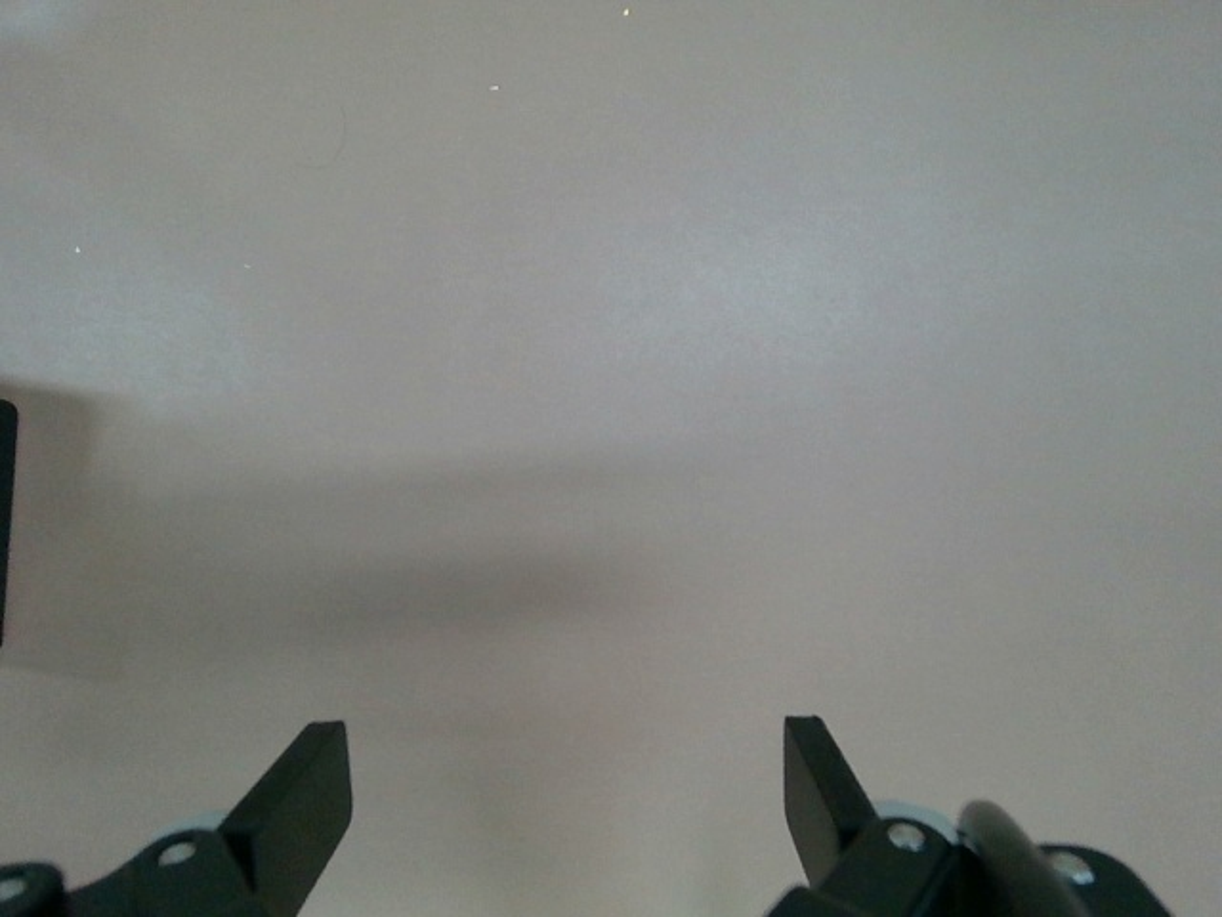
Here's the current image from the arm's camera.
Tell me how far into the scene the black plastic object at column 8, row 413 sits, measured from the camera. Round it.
approx. 61 cm
